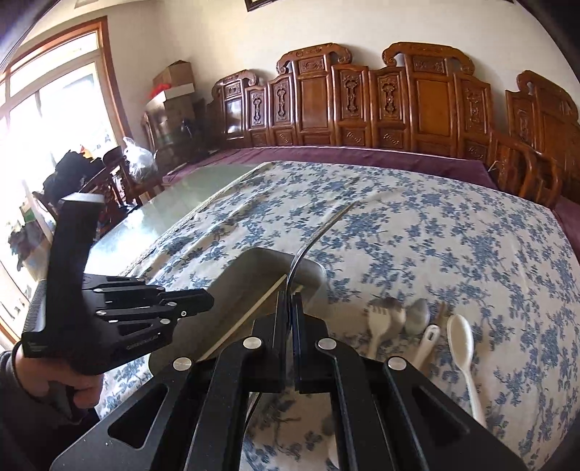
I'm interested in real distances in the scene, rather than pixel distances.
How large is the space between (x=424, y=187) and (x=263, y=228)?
38.5 cm

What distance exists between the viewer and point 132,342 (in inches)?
4.08

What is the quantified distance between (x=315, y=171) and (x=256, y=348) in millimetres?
606

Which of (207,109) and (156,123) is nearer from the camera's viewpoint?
(156,123)

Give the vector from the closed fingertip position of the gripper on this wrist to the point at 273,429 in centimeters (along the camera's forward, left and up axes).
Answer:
(3.0, 1.5, -14.1)

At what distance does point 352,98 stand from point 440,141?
1.797 ft

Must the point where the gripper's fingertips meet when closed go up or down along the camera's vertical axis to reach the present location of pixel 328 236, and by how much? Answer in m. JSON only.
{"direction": "up", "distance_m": 0.051}

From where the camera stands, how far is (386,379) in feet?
0.200

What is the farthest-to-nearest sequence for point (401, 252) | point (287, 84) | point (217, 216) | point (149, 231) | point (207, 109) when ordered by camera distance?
1. point (207, 109)
2. point (287, 84)
3. point (149, 231)
4. point (217, 216)
5. point (401, 252)

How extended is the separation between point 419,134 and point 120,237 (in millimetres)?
1390

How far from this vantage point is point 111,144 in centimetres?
157.9

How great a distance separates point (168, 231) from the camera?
1.665 ft

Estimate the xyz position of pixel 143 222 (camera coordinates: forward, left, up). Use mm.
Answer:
(610, 470, 72)

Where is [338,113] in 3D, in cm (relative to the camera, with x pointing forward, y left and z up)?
(112.2, -29.2, 76.4)

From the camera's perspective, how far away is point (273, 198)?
0.527 metres

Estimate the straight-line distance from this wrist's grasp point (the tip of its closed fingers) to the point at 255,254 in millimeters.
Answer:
176

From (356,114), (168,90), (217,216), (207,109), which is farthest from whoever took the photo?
(207,109)

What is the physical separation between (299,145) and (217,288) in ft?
4.324

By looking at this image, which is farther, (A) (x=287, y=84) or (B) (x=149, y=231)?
(A) (x=287, y=84)

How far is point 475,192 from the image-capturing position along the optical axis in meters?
0.400

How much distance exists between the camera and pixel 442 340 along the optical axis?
191 mm

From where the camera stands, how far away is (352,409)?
0.048 m

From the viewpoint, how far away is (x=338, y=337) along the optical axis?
0.757 feet

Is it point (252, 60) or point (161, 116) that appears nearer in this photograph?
point (252, 60)

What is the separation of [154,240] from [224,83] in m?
1.627

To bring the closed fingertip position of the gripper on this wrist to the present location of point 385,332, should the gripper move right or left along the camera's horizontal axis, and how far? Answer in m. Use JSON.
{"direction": "right", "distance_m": 0.095}

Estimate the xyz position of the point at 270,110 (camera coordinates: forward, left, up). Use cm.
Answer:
(135.4, 12.4, 93.7)
